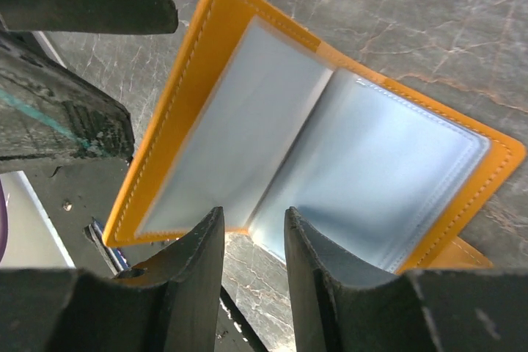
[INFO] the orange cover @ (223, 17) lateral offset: left: 9 millimeters
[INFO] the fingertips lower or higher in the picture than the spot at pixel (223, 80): lower
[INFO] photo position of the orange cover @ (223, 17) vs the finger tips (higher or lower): higher
